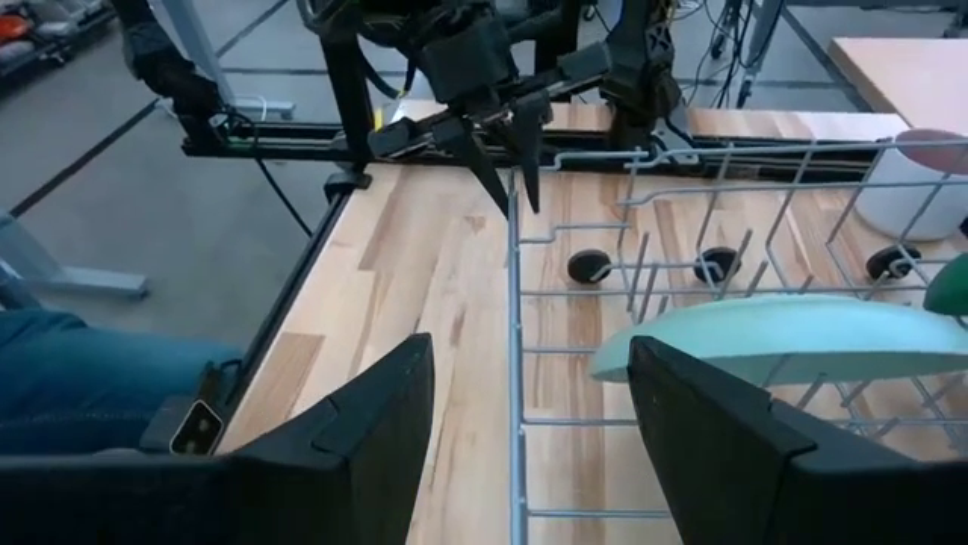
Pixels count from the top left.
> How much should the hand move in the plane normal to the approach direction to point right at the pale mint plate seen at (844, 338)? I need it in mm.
Go 131 mm right and 36 mm down.
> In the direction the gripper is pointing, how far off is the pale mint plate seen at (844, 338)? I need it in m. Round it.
That'd be 0.08 m.
